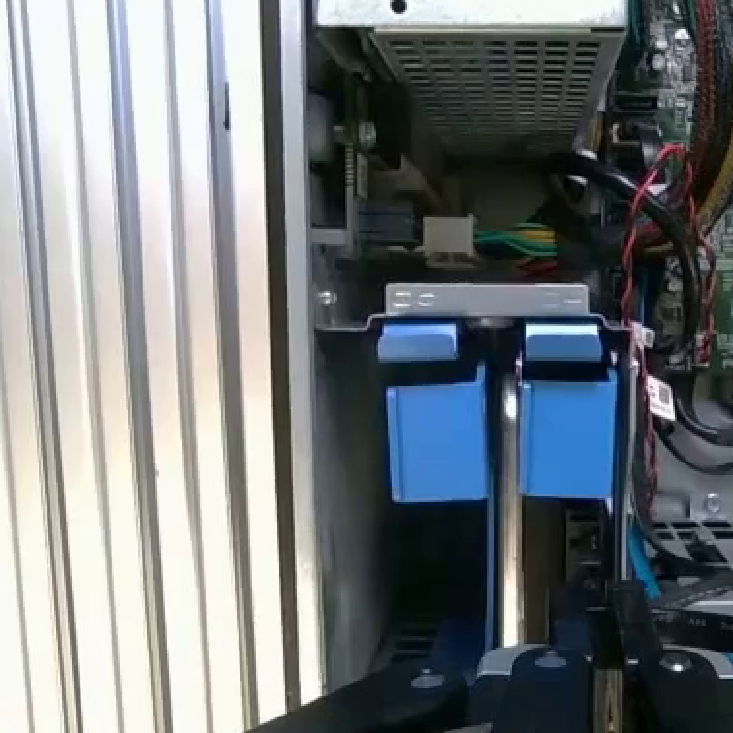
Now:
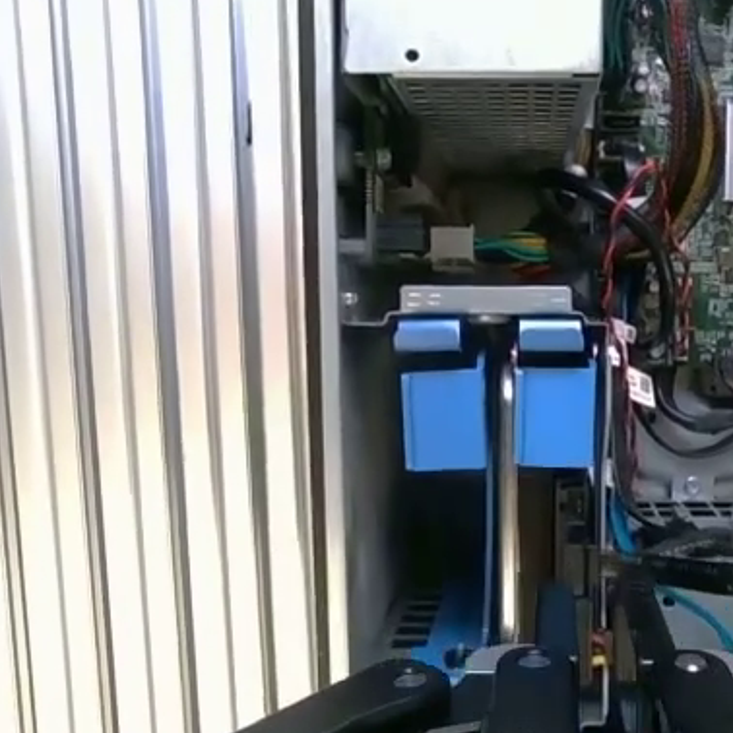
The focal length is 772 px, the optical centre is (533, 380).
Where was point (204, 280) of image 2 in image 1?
[178, 278]
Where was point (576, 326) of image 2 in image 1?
[593, 331]
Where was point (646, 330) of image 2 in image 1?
[665, 333]
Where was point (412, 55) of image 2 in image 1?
[398, 5]
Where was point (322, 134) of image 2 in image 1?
[290, 99]
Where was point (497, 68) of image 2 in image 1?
[500, 21]
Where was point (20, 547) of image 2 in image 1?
out of view
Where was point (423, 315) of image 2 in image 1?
[413, 318]
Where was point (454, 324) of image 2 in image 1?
[450, 329]
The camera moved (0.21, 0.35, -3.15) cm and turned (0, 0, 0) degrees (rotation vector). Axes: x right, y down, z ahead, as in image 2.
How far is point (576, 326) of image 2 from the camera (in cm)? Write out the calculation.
Match in image 1: (593, 331)
Lens distortion: small
Corrected for the turn = (593, 331) rotated by (0, 0, 0) degrees = (593, 331)
Shift in x = 593 − 576 = 17 px
Pixels from centre = 593 − 533 = 60 px
Depth = (focal length × move right − pixels from centre × move ahead) ÷ shift = (772 × 0.21 − 60 × (-3.15)) ÷ 17 = (162.12 − (-189)) ÷ 17 = 351.12 ÷ 17 = 20.7 cm
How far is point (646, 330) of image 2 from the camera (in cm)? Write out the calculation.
Match in image 1: (665, 333)
Lens distortion: small
Corrected for the turn = (665, 333) rotated by (0, 0, 0) degrees = (665, 333)
Shift in x = 665 − 646 = 19 px
Pixels from centre = 665 − 533 = 132 px
Depth = (focal length × move right − pixels from centre × move ahead) ÷ shift = (772 × 0.21 − 132 × (-3.15)) ÷ 19 = (162.12 − (-415.8)) ÷ 19 = 577.92 ÷ 19 = 30.4 cm
